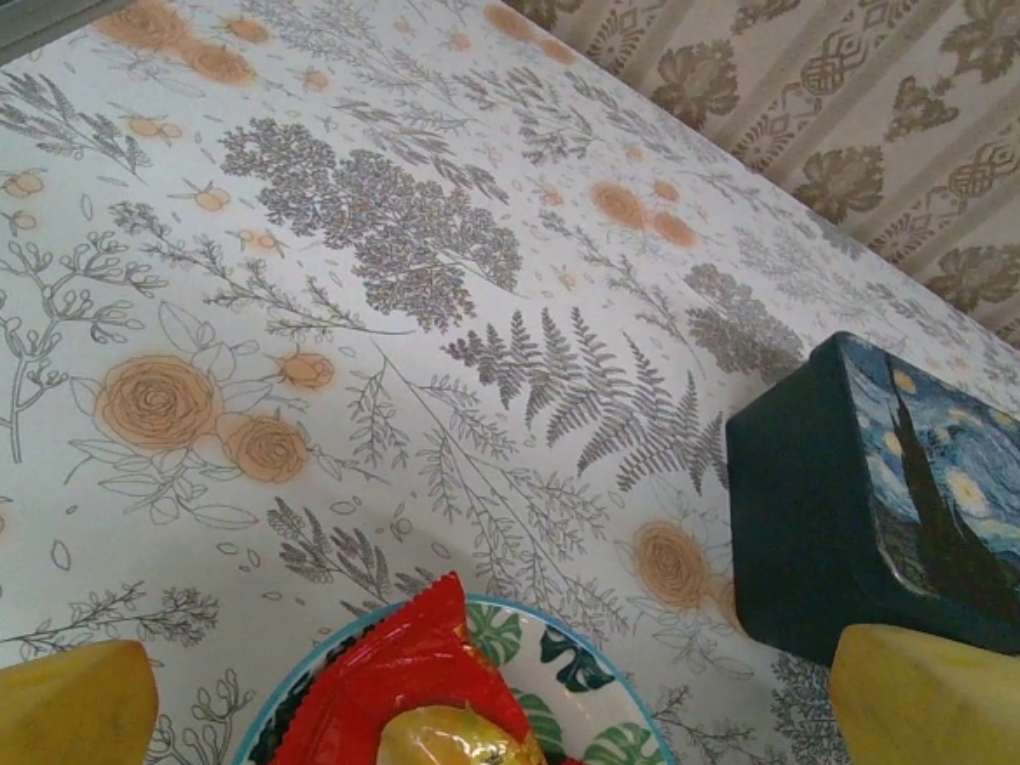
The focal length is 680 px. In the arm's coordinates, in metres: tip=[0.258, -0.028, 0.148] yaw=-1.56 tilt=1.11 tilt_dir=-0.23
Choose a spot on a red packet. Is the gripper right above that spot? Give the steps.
Red packet: at (412, 697)
Where the gripper would land: (337, 755)
Error right in the picture ≈ 0.021 m
Error up in the picture ≈ 0.016 m
Picture right, in the arm's axes = (cos(yaw), sin(yaw)) = (cos(-1.56), sin(-1.56)) = (0.011, -1.000)
Picture up, in the arm's axes = (-sin(yaw), cos(yaw)) = (1.000, 0.011)
Move = error right × picture right + error up × picture up = 0.021 × (0.011, -1.000) + 0.016 × (1.000, 0.011) = (0.016, -0.021) m
New position = tip + move = (0.258, -0.028) + (0.016, -0.021) = (0.274, -0.049) m
Distance to move = √(0.016² + (-0.021)²) = 0.026 m
Lined up (within 0.02 m)? 0.026 ≥ 0.02, so no
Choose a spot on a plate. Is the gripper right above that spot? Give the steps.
Plate: at (626, 753)
Where the gripper would land: (337, 755)
Error right in the picture ≈ 0.085 m
Error up in the picture ≈ 0.006 m
Picture right, in the arm's axes = (cos(yaw), sin(yaw)) = (cos(-1.56), sin(-1.56)) = (0.011, -1.000)
Picture up, in the arm's axes = (-sin(yaw), cos(yaw)) = (1.000, 0.011)
Move = error right × picture right + error up × picture up = 0.085 × (0.011, -1.000) + 0.006 × (1.000, 0.011) = (0.007, -0.085) m
New position = tip + move = (0.258, -0.028) + (0.007, -0.085) = (0.265, -0.113) m
Distance to move = √(0.007² + (-0.085)²) = 0.085 m
Lined up (within 0.02 m)? 0.085 ≥ 0.02, so no
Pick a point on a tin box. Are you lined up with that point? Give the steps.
Tin box: at (891, 506)
Where the gripper would land: (337, 755)
Error right in the picture ≈ 0.195 m
Error up in the picture ≈ 0.091 m
Picture right, in the arm's axes = (cos(yaw), sin(yaw)) = (cos(-1.56), sin(-1.56)) = (0.011, -1.000)
Picture up, in the arm's axes = (-sin(yaw), cos(yaw)) = (1.000, 0.011)
Move = error right × picture right + error up × picture up = 0.195 × (0.011, -1.000) + 0.091 × (1.000, 0.011) = (0.093, -0.194) m
New position = tip + move = (0.258, -0.028) + (0.093, -0.194) = (0.351, -0.222) m
Distance to move = √(0.093² + (-0.194)²) = 0.215 m
Lined up (within 0.02 m)? 0.215 ≥ 0.02, so no
